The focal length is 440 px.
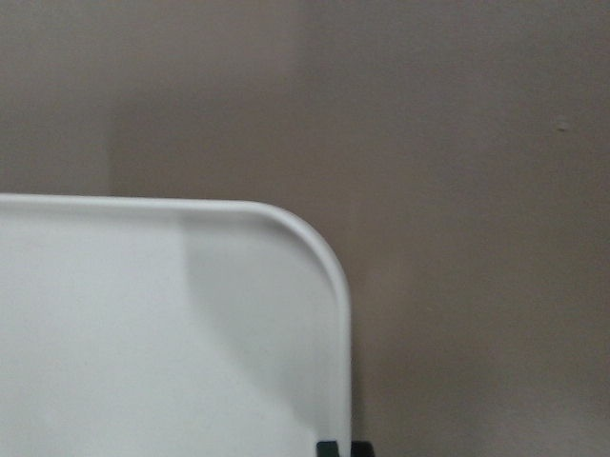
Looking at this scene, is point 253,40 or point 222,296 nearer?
point 222,296

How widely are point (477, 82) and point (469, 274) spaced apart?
0.310 ft

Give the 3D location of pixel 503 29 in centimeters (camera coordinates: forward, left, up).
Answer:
(20.5, -9.2, 9.2)

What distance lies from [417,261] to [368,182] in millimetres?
49

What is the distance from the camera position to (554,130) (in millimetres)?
204

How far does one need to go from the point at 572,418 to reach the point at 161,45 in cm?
30.5

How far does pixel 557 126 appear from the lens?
0.666 feet

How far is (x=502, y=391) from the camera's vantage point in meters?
0.224

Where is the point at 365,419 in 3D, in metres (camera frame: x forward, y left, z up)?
(0.247, -0.033, -0.108)

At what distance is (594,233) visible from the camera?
205mm

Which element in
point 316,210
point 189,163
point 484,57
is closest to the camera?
point 484,57

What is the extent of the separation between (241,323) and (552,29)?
200 millimetres

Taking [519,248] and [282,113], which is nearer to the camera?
[519,248]

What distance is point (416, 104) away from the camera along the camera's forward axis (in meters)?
0.222

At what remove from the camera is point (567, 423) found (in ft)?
0.712

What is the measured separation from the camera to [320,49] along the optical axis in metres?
0.234

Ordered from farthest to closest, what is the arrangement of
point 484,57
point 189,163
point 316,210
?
point 189,163
point 316,210
point 484,57

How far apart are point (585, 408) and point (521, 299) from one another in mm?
61

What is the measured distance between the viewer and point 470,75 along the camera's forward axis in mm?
212

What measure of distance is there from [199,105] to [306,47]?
0.074 meters

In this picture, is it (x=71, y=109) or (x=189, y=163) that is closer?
(x=189, y=163)

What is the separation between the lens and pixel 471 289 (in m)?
0.224

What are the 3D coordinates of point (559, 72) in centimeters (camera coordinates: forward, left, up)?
(20.0, -11.5, 7.0)
